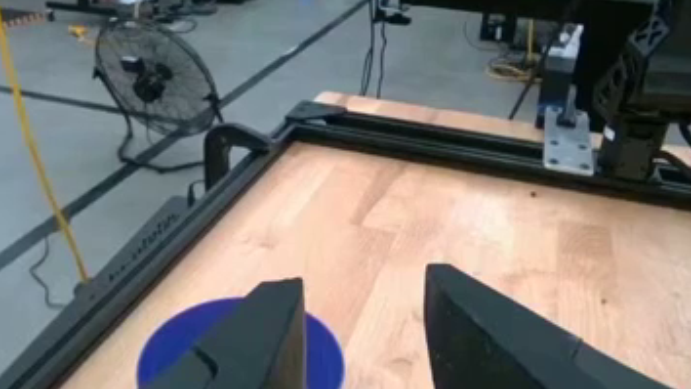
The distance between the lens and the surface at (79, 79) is 3.6 m.
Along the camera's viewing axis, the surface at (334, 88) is 3.6 m out.
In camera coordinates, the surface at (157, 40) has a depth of 2.5 m.
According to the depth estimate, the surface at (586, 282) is 0.5 m from the camera.
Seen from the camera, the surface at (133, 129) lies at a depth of 3.0 m.
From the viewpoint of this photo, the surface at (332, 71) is 3.9 m away.
